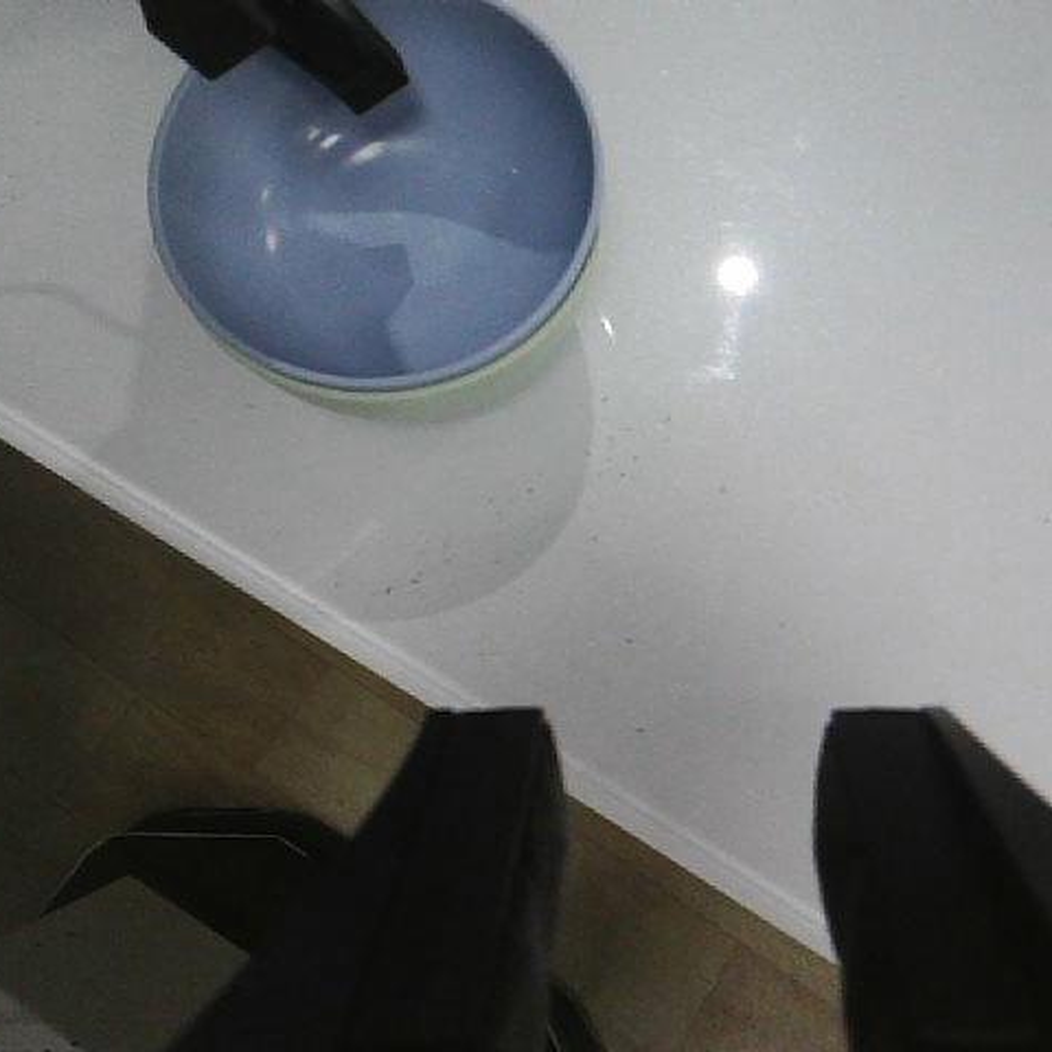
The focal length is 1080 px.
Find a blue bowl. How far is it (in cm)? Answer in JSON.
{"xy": [380, 250], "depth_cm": 38.0}
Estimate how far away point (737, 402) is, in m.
0.380
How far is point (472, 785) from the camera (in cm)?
9.2
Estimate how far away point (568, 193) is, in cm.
35.1
